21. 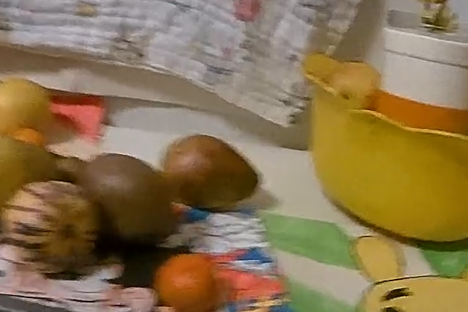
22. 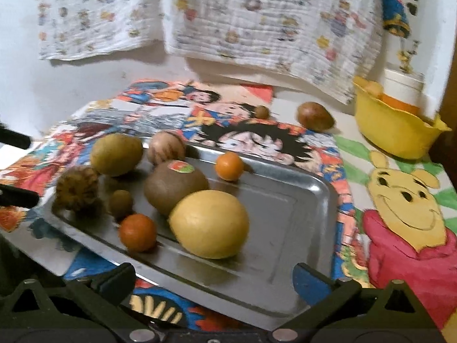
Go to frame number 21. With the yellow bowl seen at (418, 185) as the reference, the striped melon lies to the left in the picture.
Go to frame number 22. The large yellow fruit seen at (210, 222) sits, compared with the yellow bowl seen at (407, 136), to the left in the photo.
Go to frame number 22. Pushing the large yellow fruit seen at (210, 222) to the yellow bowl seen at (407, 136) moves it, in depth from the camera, farther
